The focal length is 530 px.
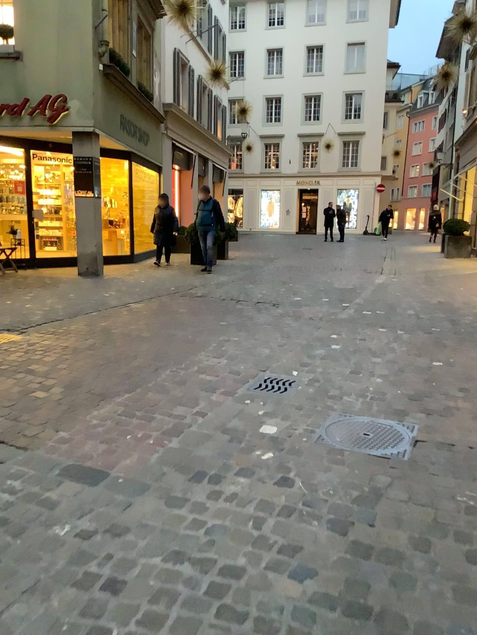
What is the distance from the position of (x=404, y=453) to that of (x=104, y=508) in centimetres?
153

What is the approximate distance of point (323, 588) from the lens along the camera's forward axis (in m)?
1.76

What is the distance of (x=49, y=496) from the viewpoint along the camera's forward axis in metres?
2.32

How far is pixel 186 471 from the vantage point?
8.44 ft

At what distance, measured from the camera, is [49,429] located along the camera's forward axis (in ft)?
9.89

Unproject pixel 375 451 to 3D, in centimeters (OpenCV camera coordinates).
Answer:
(73, 75, 279)

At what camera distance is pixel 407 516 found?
218cm

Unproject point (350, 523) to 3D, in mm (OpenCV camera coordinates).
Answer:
(455, 861, 2133)

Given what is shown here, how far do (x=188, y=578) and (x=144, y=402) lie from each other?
1.75 meters

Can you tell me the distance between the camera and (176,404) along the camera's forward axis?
11.3 ft

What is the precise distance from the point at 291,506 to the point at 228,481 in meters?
0.35

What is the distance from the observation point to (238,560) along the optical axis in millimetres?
1893

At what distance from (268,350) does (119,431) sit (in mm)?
2046

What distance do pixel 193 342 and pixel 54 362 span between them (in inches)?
50.2

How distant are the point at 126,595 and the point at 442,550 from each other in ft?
3.76

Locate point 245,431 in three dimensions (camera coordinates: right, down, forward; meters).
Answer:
(0.05, 0.70, 3.05)

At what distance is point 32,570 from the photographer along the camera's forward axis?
1855 millimetres

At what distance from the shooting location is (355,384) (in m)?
3.90
